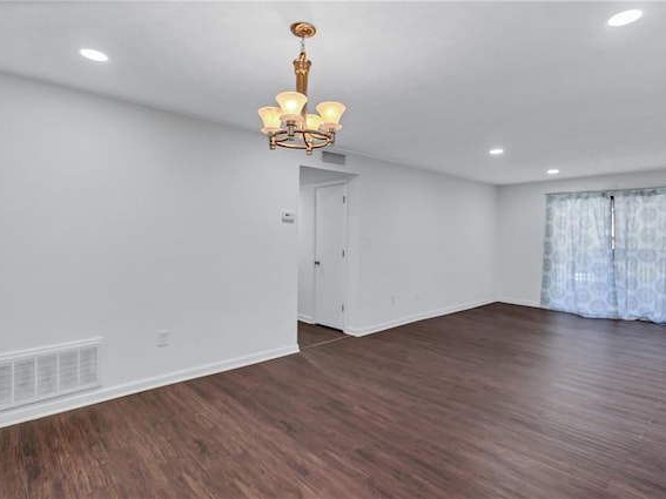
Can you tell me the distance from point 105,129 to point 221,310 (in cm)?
192

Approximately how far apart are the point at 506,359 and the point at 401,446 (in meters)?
2.33

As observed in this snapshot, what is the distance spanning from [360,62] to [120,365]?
122 inches

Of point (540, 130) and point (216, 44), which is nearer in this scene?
point (216, 44)

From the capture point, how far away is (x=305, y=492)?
2.00m

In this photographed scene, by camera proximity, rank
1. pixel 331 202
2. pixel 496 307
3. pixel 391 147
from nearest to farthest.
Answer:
pixel 391 147 < pixel 331 202 < pixel 496 307

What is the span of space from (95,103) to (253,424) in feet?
9.38

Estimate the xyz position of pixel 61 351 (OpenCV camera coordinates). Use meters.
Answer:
(-2.12, 0.80, 2.91)

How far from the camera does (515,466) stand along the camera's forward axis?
2.20m

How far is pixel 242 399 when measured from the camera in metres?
3.13

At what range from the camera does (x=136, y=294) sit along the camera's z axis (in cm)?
327

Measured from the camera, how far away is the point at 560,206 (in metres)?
6.88

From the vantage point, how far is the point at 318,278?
5747 millimetres

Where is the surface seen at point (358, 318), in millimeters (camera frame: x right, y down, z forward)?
(372, 985, 5155)

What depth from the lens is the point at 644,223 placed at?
5967 millimetres

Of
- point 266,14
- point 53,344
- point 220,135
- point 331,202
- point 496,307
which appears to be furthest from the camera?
point 496,307

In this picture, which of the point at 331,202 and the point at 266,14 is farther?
the point at 331,202

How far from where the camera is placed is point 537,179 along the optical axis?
6.93 meters

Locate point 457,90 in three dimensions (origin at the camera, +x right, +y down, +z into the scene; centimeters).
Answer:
(96, -122, 278)

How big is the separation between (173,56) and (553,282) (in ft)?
23.9

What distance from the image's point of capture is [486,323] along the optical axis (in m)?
5.95

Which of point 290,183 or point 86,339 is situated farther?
point 290,183

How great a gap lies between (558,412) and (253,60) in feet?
11.4
